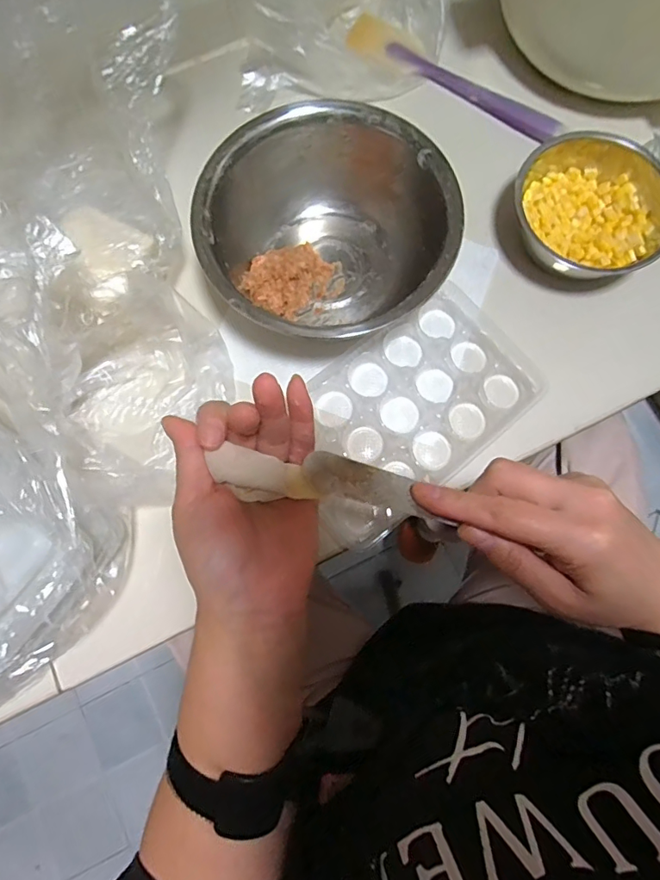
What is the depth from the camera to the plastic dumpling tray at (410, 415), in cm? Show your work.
Edge pixels: (323, 534), (527, 360)
Real size across the line of sight ≈ 24.0 cm
Size in the image = √((527 − 323)² + (534 − 360)²) = 268 px
Focal length ≈ 480 px
Distance = focal length × real size / size in the image = 480 × 24.0 / 268 = 43.0 cm
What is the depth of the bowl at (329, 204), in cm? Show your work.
Edge pixels: (191, 220), (464, 220)
Real size across the line of sight ≈ 24.0 cm
Size in the image = 464 − 191 = 273 px
Distance = focal length × real size / size in the image = 480 × 24.0 / 273 = 42.2 cm
